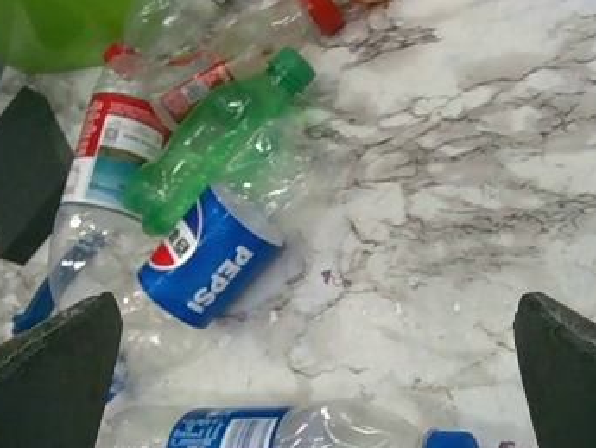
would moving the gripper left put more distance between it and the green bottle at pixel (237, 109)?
no
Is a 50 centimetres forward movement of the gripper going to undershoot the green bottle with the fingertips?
no
